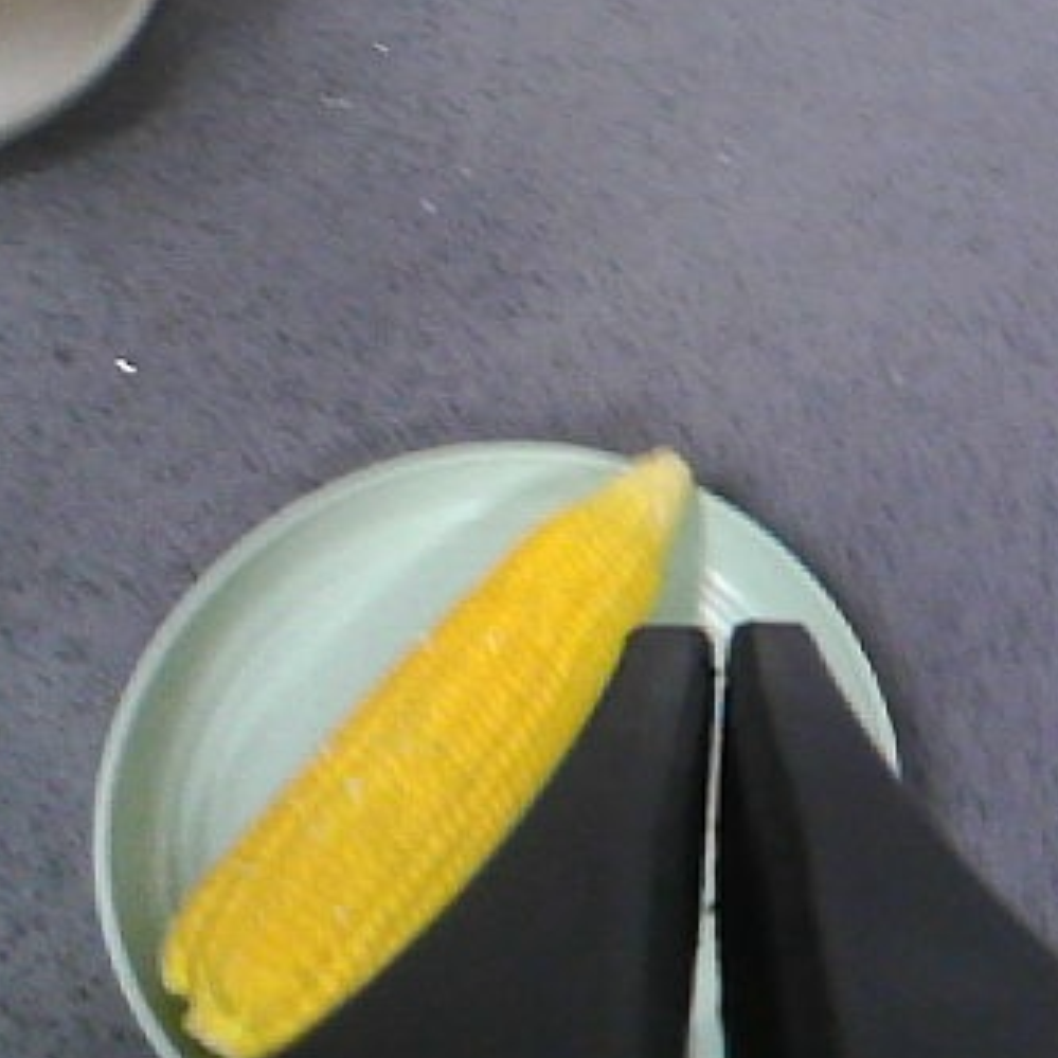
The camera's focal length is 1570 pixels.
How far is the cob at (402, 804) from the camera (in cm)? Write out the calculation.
Physical span ≈ 17.8 cm
Edges: (195, 1037), (692, 480)
Apparent span = √((692 − 195)² + (1037 − 480)²) = 746 px
Distance from the camera = focal length × physical span / apparent span = 1570 × 17.8 / 746 = 37.5 cm
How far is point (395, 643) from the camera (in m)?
0.418
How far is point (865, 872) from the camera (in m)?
0.083
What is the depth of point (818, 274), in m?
0.530
